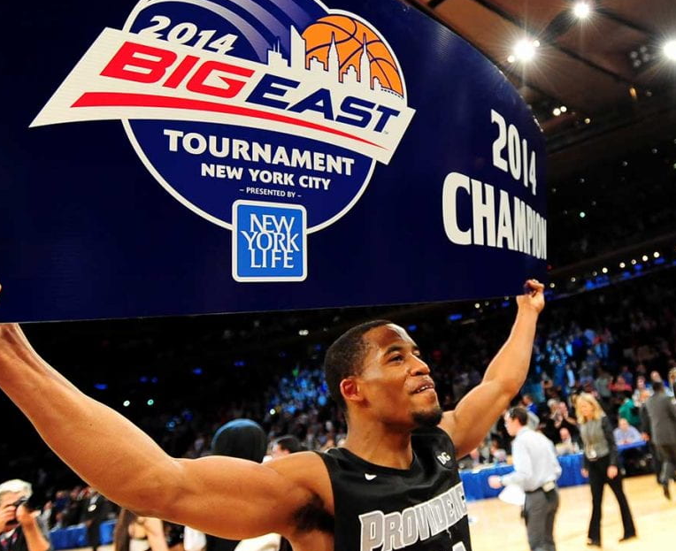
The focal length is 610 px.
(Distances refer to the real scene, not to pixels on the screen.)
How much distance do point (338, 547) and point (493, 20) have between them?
1141 centimetres

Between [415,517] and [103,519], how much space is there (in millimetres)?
10981

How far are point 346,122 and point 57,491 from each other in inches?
674

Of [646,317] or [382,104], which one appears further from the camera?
[646,317]

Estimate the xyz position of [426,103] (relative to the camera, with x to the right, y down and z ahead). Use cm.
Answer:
(23, -44, 154)

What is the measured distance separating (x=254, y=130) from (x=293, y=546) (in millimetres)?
992

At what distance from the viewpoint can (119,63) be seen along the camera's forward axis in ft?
3.31

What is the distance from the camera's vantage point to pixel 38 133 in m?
0.94

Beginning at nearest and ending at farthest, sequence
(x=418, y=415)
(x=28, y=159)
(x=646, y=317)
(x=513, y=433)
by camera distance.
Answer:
(x=28, y=159)
(x=418, y=415)
(x=513, y=433)
(x=646, y=317)

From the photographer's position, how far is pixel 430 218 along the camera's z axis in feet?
5.06

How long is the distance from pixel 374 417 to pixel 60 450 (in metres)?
0.90

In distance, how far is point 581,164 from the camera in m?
17.2

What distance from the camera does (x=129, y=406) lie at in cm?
2268

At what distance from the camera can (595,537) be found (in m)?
6.65

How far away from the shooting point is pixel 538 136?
7.47ft

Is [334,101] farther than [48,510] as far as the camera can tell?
No

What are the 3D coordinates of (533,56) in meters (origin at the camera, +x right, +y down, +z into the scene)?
(4.13, -4.62, 12.66)

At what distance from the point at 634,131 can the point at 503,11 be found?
692 cm

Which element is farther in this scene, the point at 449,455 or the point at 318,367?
the point at 318,367

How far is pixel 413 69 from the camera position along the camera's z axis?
4.95 feet

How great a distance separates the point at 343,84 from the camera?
131 centimetres

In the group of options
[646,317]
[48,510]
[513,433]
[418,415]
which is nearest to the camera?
[418,415]

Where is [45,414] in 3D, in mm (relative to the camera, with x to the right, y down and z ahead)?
(-505, 239, 1071)
